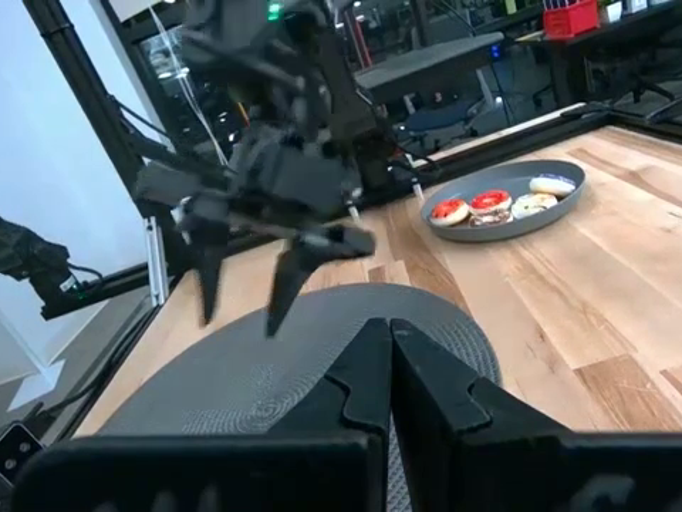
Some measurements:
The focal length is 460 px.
Prompt: Are the camera and the spot at pixel 364,380 separated by more than 0.1 m? Return a boolean.
Response: false

Prompt: Where along the depth axis is the spot at pixel 250,56, counting from the camera?
Response: about 0.291 m

Prompt: Which object lies further away from the lens, the spot at pixel 509,323 or the spot at pixel 56,90?
Response: the spot at pixel 56,90

Prompt: Guess how far the spot at pixel 39,189 is from the lens.
Response: about 2.828 m

Prompt: What is the depth value of the spot at pixel 537,384?
Response: about 0.300 m

